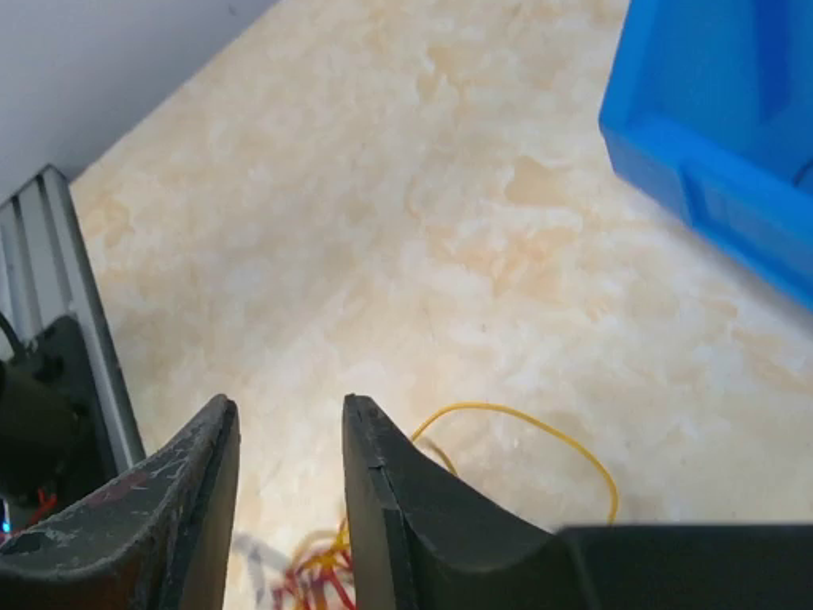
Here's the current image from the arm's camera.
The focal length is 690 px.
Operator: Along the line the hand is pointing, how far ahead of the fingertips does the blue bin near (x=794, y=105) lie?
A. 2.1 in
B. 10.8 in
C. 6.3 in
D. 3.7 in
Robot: C. 6.3 in
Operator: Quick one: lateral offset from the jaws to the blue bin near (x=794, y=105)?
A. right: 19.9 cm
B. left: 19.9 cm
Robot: A. right: 19.9 cm
